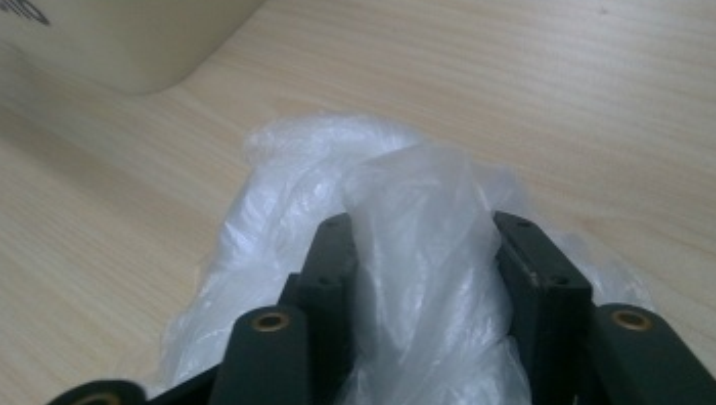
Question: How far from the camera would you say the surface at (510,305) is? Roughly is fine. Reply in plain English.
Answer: From the viewpoint of this photo, the surface at (510,305) is 0.08 meters away.

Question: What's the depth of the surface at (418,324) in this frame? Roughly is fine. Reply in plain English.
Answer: Measured from the camera, the surface at (418,324) is 0.08 meters away.

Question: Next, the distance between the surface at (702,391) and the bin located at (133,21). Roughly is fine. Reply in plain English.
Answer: The 3D distance between the surface at (702,391) and the bin located at (133,21) comes to 0.23 meters.

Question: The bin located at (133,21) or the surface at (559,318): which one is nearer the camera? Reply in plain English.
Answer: Between the bin located at (133,21) and the surface at (559,318), the one closer to the camera is the surface at (559,318).

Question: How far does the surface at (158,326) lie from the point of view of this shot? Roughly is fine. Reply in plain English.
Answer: Along the camera's viewing axis, the surface at (158,326) is 0.16 meters out.

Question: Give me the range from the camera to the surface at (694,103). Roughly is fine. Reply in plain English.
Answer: The z-distance from the camera to the surface at (694,103) is 0.18 meters.

